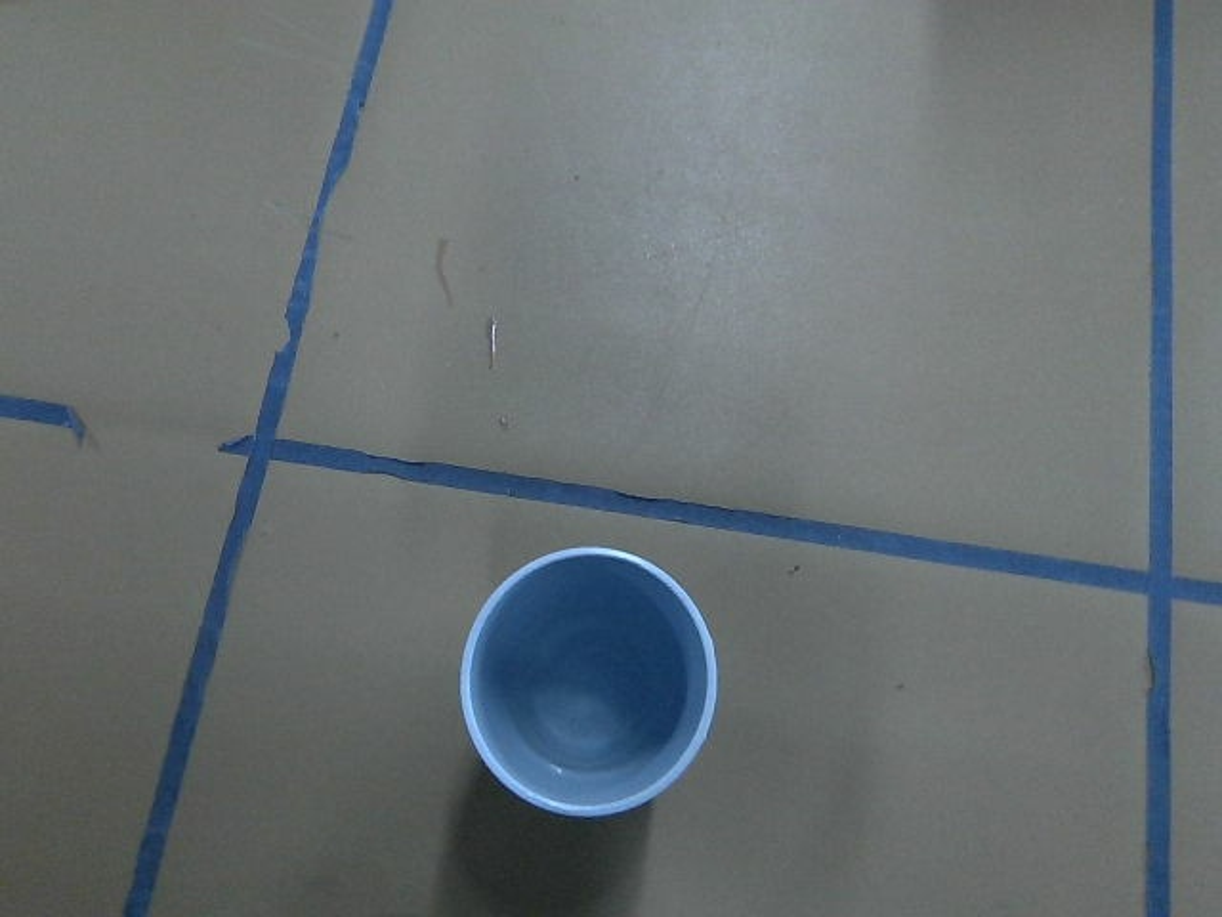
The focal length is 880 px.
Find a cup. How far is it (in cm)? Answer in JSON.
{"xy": [587, 679], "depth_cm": 36.1}
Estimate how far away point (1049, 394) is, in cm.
40.4
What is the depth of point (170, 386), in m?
0.398
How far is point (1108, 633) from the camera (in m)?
0.377
